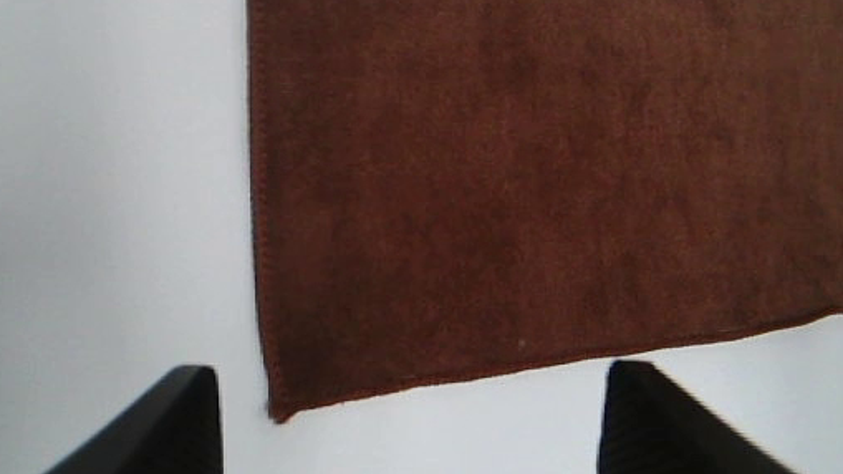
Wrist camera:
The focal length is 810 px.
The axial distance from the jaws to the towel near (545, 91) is 19.4 cm.
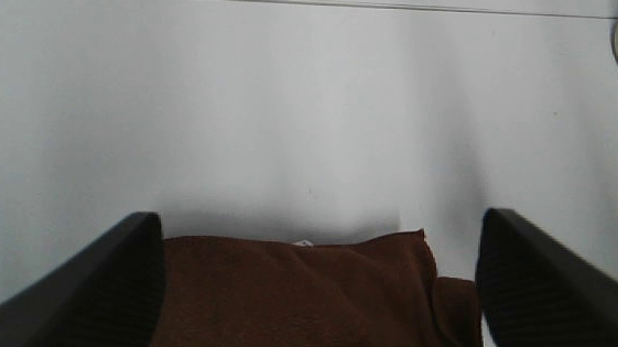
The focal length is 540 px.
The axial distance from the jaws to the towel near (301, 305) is 11.4 cm.
